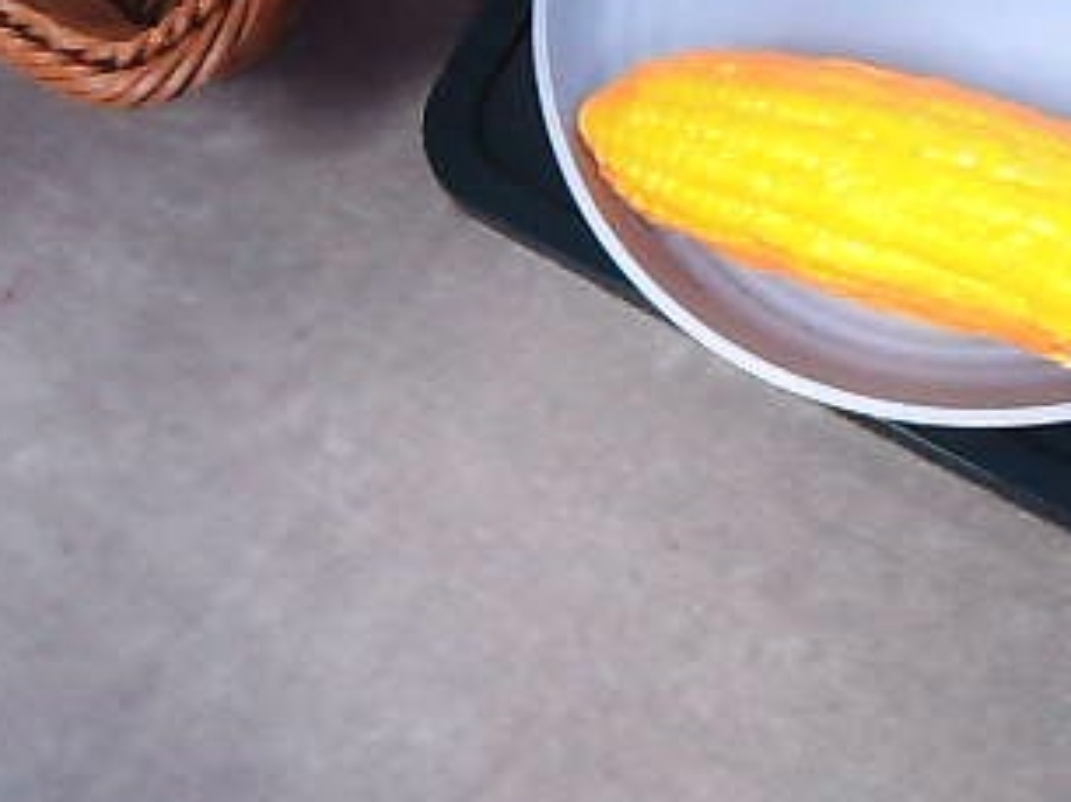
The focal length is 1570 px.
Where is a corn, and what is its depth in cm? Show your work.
Location: (904, 211)
Opposite edges: (879, 311), (946, 83)
Apparent span = √((946 - 879)² + (311 - 83)²) = 238 px
Real span ≈ 4.6 cm
Depth = focal length × real span / apparent span = 1570 × 4.6 / 238 = 30.3 cm
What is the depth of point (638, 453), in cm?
35.6
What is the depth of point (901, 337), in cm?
33.7
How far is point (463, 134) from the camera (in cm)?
37.6
